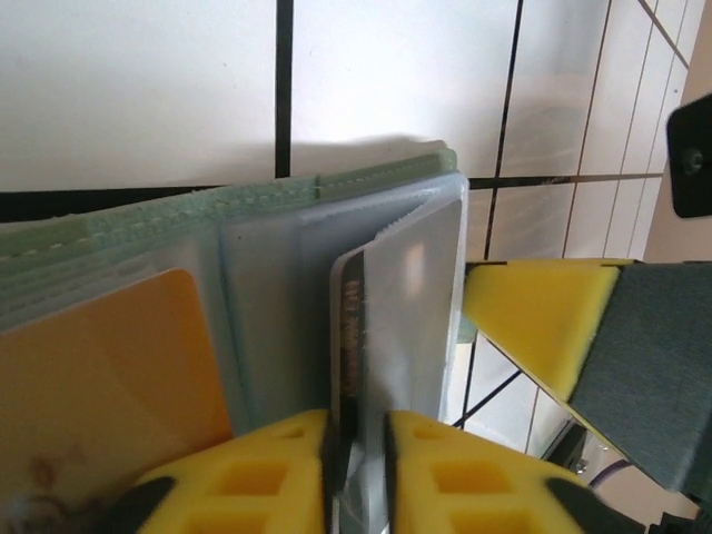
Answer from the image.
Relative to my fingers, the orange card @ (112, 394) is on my left.
